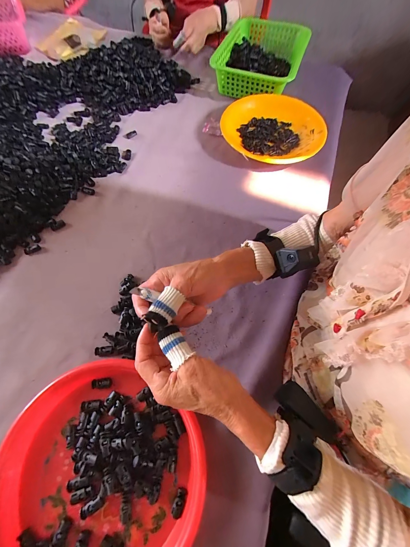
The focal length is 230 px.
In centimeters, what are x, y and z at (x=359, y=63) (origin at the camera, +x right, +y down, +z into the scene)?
(77.1, -104.9, 114.0)

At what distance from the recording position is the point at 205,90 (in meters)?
0.684

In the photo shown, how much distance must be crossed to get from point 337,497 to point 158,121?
0.772 m

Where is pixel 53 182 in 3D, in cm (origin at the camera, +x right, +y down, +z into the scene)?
(-31.5, -18.9, 47.7)

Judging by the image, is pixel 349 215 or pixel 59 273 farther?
pixel 59 273

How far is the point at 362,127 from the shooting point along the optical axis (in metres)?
1.307

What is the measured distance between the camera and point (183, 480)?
0.298 metres

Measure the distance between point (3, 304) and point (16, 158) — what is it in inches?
11.72

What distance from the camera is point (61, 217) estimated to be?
0.469 m

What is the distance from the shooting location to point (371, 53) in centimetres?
113.0

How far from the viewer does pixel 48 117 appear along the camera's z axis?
617 millimetres

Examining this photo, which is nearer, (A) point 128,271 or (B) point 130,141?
(A) point 128,271

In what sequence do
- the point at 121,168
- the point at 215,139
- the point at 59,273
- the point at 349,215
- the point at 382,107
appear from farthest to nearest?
the point at 382,107, the point at 215,139, the point at 121,168, the point at 59,273, the point at 349,215

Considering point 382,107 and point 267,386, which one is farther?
point 382,107

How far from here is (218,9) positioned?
714mm

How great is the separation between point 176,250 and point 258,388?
0.276m

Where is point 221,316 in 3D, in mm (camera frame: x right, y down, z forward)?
(28, 74, 391)

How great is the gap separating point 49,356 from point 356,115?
1.729 m

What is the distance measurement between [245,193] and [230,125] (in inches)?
7.88

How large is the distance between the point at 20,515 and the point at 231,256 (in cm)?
41.1

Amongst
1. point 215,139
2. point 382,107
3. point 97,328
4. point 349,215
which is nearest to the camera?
point 349,215

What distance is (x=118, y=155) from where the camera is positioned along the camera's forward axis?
0.533 metres

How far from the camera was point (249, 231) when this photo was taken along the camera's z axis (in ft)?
1.534
